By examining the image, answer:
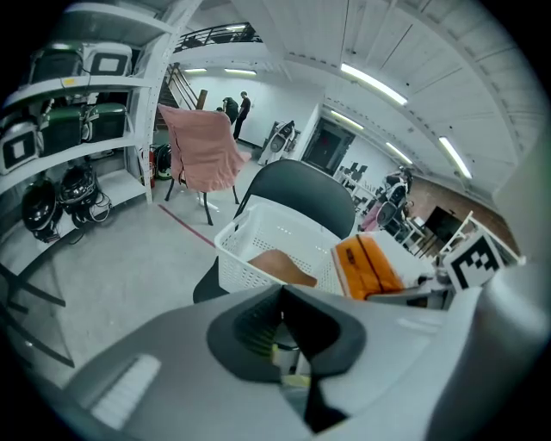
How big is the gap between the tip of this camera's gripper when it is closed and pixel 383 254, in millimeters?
147

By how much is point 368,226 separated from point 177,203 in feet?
10.198

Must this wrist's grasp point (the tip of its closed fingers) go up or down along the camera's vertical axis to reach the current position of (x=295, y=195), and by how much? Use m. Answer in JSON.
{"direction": "up", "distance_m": 0.146}

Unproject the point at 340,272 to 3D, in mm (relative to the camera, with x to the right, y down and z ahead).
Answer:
(105, 93, 205)

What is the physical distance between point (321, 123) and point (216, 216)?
19.633 feet

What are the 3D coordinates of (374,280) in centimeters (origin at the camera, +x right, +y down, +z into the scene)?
(14.1, 9.2, 15.9)

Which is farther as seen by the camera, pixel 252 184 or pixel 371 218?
pixel 371 218

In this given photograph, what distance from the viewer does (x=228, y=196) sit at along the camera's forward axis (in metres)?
1.526

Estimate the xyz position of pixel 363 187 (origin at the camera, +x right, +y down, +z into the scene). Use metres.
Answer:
(2.099, -0.803, 2.888)

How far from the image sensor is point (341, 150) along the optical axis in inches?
199.19

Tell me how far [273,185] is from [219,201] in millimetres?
1120

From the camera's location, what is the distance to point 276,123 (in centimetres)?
342.9

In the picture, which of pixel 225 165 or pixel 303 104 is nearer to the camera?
pixel 225 165

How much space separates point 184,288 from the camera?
0.601 m

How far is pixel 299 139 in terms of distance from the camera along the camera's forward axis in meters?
3.530

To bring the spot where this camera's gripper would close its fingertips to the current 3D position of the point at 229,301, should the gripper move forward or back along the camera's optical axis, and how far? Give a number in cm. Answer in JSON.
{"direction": "back", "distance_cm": 3.8}

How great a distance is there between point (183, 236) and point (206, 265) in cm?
31.3

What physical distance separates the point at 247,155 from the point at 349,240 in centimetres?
121.4

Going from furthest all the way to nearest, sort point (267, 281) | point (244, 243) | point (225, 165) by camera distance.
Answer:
point (225, 165) > point (244, 243) > point (267, 281)

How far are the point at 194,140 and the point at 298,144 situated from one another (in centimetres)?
366.8

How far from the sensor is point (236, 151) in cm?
84.5

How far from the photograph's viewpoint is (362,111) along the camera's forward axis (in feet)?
9.560

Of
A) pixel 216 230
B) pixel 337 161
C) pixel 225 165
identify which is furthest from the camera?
pixel 337 161

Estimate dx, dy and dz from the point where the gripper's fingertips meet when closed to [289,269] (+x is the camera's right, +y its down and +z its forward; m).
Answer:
(0.028, 0.136, 0.362)

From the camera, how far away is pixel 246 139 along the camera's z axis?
3.788 m

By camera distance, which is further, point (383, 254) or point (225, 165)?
point (225, 165)

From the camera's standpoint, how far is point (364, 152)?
4584mm
